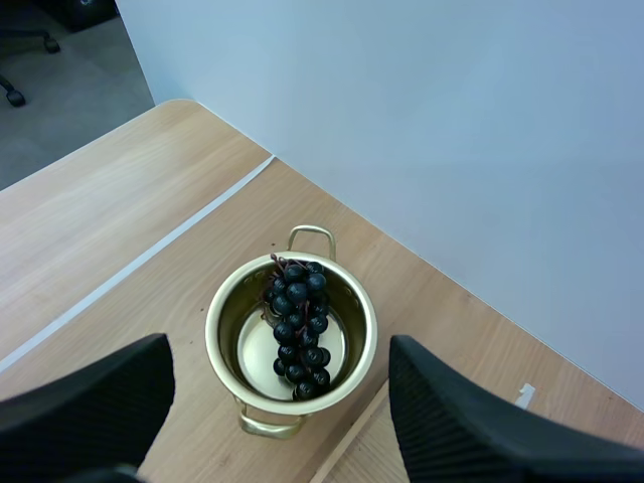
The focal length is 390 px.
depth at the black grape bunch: 388 mm
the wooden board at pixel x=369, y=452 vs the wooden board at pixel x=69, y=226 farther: the wooden board at pixel x=69, y=226
